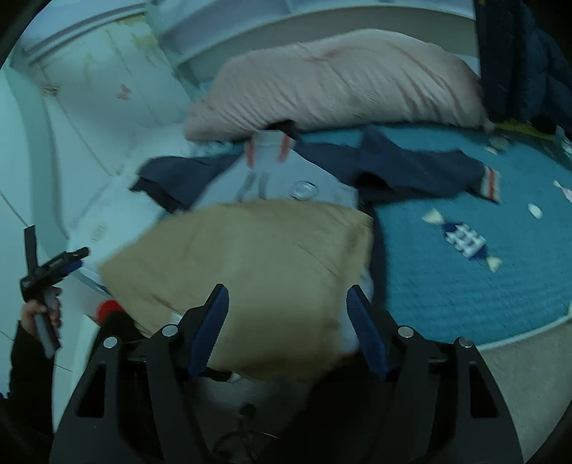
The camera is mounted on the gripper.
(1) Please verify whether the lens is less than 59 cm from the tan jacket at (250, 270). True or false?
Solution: true
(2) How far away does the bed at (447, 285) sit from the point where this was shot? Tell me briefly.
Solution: Looks like 26.4 cm.
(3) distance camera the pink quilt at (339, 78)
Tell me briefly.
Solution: About 45.9 cm from the camera.
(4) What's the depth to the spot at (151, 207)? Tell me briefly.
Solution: Roughly 57.8 cm from the viewpoint.
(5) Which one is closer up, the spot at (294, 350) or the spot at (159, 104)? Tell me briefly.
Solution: Going with the spot at (294, 350).
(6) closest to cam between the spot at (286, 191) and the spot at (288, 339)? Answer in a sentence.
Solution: The spot at (288, 339) sits closer.
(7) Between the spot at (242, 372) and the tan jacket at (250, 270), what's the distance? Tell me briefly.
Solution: Just about 12.4 cm.
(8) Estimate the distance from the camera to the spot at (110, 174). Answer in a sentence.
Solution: I'd say 68.0 cm.
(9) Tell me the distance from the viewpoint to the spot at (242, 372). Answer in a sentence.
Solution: I'd estimate 21.2 cm.
